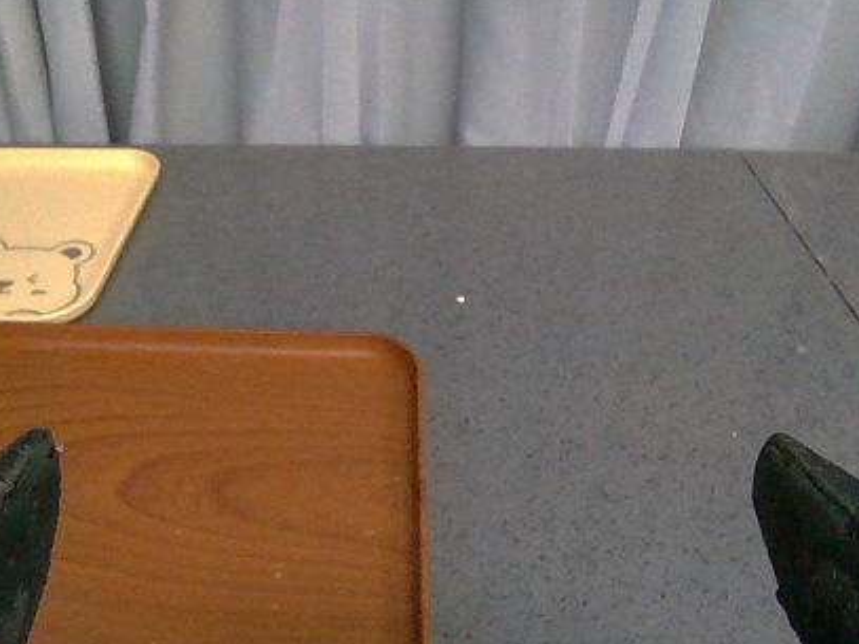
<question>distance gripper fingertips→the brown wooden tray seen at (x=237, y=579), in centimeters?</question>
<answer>29.3</answer>
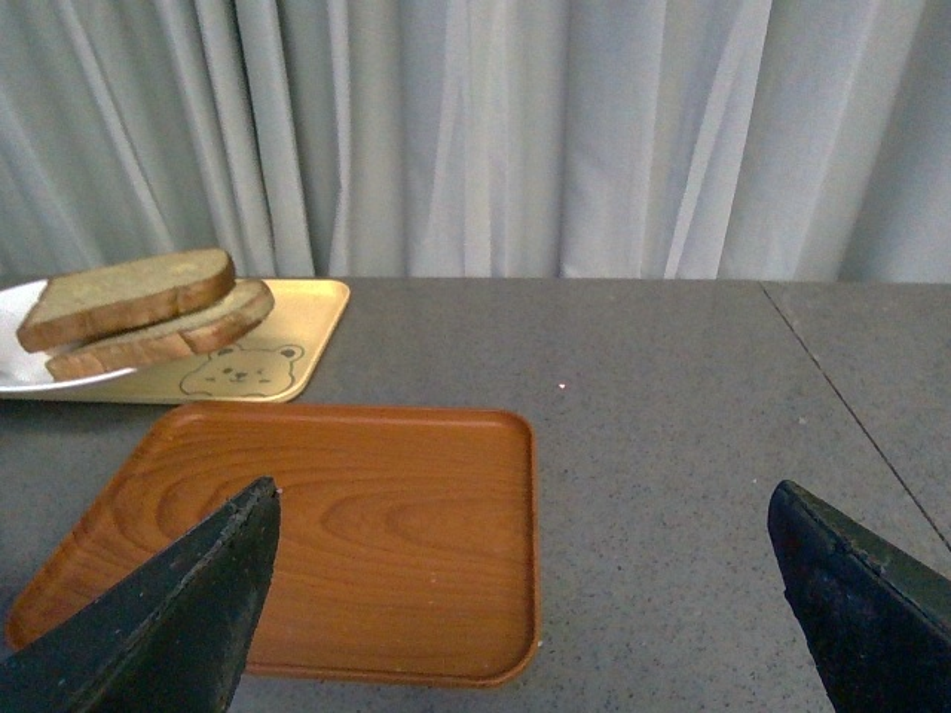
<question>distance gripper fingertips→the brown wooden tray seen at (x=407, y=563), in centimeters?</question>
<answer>29.9</answer>
